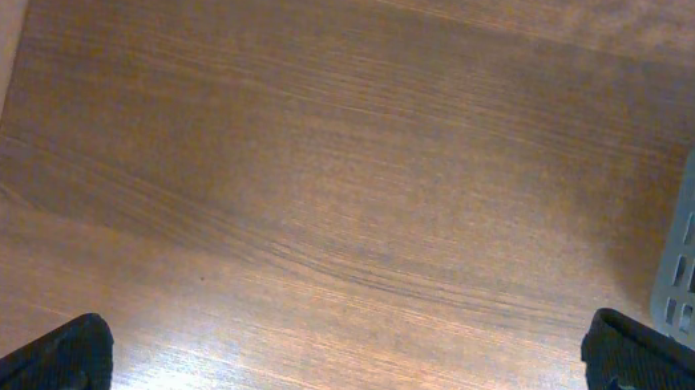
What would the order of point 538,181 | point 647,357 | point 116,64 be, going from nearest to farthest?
point 647,357 < point 538,181 < point 116,64

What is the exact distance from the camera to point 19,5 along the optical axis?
464 millimetres

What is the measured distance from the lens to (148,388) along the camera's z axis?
0.443 metres

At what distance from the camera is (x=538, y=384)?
0.393 m

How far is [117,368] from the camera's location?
447 millimetres

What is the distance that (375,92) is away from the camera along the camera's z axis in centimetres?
41.7

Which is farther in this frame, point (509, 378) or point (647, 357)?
point (509, 378)

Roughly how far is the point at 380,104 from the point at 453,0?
12.3cm

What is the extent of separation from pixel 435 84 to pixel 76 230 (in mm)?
392

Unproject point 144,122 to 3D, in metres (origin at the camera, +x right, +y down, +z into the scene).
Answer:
(-0.206, -0.074, 0.448)

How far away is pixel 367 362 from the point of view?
1.360 feet

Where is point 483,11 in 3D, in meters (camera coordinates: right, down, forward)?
(0.131, -0.178, 0.405)

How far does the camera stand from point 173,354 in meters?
0.440

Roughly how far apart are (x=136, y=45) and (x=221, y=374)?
34.5 centimetres

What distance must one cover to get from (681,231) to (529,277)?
0.134 m

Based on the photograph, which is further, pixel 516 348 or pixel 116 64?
pixel 116 64

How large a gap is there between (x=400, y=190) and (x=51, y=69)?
386 mm

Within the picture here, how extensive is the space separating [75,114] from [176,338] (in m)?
0.254

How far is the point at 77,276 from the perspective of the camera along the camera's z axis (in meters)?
0.455

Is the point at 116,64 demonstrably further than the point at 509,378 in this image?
Yes

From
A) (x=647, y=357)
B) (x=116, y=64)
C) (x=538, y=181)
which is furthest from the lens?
(x=116, y=64)

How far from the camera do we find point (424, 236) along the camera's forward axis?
40.9 centimetres

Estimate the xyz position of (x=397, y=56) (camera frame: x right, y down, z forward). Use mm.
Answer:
(50, -135, 415)
